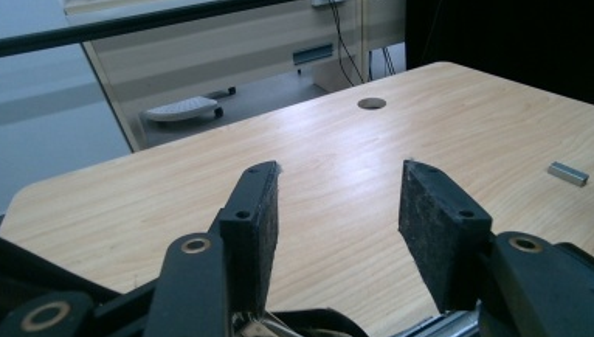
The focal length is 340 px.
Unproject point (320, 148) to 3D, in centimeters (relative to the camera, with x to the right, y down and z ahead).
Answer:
(3.4, -2.9, 48.0)

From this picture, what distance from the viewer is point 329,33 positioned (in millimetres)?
1626

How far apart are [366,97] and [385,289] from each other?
0.403 metres

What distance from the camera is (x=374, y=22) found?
66.72 inches

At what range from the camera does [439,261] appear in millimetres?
79

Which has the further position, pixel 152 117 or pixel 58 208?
pixel 152 117

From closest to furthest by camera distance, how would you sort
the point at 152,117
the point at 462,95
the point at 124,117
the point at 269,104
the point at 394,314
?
the point at 394,314 < the point at 462,95 < the point at 124,117 < the point at 152,117 < the point at 269,104

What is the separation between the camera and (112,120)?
136.2cm

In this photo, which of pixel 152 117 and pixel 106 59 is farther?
pixel 152 117

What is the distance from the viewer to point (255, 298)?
7.9cm

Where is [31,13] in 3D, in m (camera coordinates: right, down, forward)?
(-0.862, -0.505, 1.113)

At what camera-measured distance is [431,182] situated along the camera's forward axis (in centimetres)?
8.8

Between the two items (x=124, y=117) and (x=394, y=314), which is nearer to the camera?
(x=394, y=314)

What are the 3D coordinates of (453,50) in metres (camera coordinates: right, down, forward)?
(0.704, -0.530, 1.485)

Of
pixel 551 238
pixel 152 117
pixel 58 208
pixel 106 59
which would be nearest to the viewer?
pixel 551 238

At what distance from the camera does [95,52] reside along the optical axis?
127.2 centimetres

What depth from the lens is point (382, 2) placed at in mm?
1658

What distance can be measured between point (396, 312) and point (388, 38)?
5.800ft

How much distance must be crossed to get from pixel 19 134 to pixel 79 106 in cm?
21.8

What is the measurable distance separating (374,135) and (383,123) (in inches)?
1.67

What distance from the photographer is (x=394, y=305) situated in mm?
270

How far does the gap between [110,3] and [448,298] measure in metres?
1.467

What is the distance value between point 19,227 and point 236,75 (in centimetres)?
129.1
